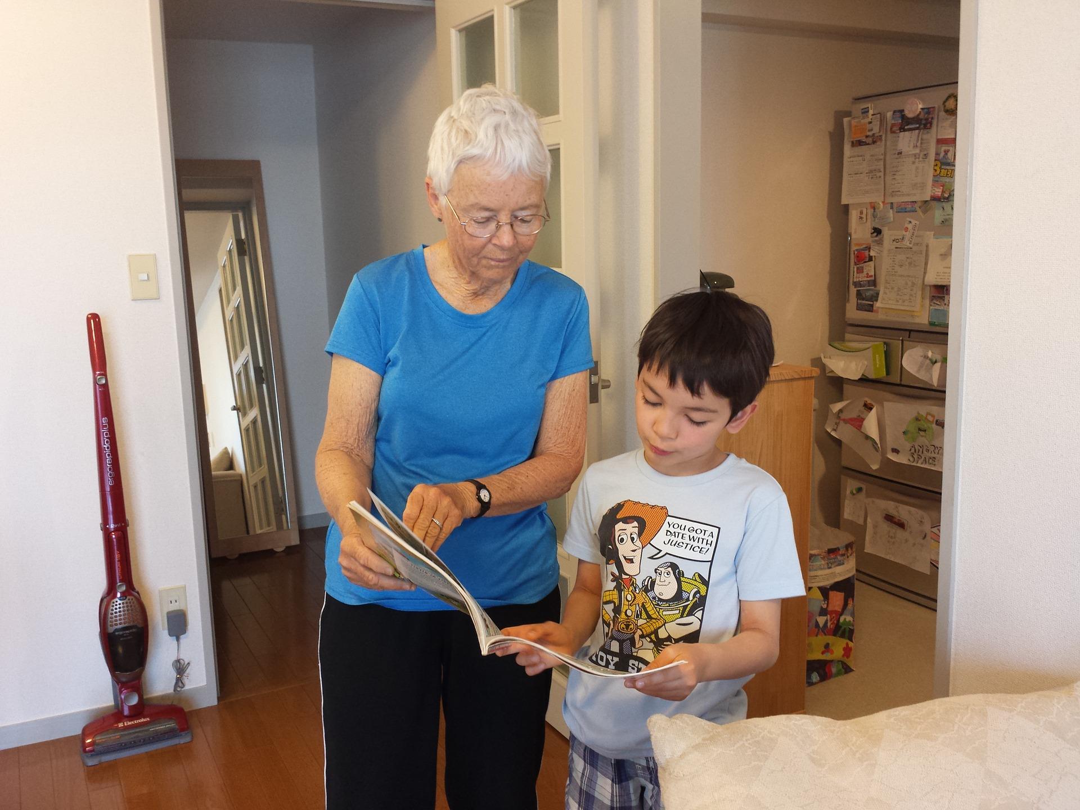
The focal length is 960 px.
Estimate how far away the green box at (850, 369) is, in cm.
362.9
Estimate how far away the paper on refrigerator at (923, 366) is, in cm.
342.8
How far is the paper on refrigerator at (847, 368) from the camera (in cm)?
370.6
